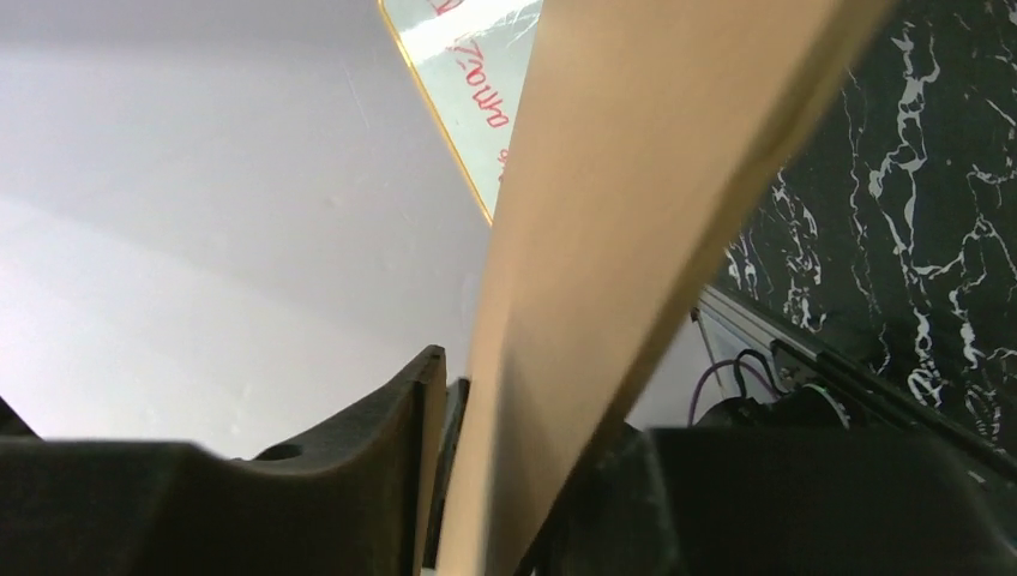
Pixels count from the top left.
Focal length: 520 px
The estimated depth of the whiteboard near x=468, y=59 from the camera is 59.4 centimetres.
